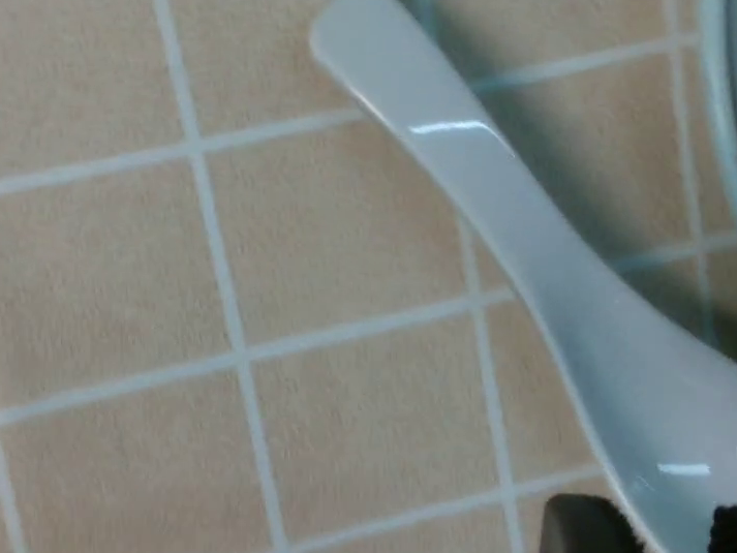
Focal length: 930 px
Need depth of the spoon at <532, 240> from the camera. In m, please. 0.167
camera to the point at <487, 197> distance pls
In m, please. 0.164
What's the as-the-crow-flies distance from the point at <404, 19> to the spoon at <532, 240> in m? 0.044
